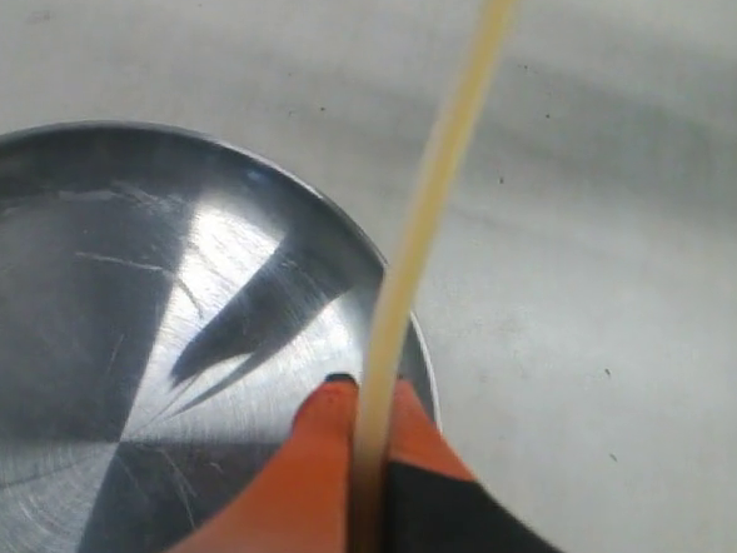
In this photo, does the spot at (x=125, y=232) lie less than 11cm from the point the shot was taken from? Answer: No
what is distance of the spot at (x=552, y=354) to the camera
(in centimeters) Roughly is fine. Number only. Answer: 30
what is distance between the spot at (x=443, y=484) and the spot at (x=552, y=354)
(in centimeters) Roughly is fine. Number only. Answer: 23
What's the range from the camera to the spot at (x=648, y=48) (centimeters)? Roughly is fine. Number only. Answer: 36
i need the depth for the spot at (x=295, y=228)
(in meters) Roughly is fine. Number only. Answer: 0.27
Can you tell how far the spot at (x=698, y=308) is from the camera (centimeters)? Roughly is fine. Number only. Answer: 33
